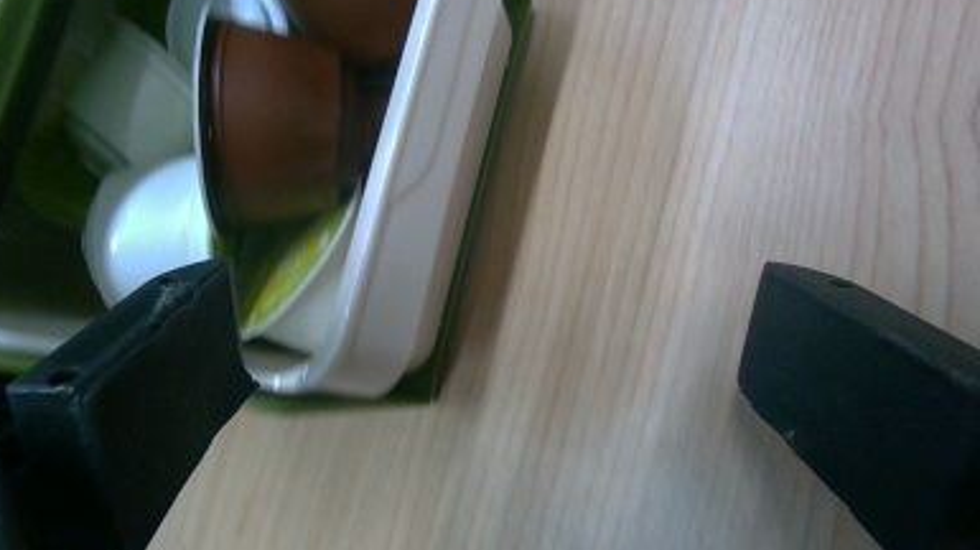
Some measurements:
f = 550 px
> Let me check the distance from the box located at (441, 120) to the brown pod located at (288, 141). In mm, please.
35
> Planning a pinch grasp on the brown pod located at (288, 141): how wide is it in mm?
38
